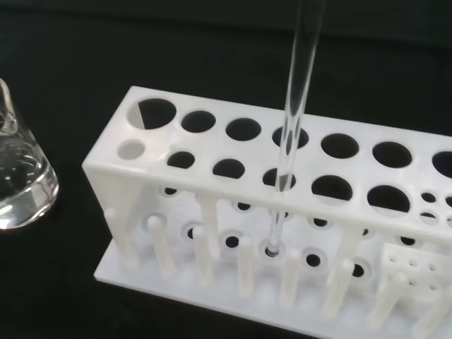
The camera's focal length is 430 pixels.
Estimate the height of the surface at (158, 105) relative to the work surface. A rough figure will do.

~0.08 m

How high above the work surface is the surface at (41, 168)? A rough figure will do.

~0.03 m

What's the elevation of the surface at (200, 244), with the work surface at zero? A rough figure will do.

~0.06 m

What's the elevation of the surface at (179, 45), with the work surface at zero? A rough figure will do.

~0.00 m

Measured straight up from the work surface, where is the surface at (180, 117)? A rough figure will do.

~0.09 m

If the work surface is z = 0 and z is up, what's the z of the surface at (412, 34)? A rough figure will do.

~0.00 m

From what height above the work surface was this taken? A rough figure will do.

~0.27 m

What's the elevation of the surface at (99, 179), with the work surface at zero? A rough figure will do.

~0.08 m

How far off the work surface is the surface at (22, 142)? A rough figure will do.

~0.06 m

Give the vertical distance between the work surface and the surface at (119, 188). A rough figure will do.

~0.06 m

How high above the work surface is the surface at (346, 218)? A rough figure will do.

~0.09 m

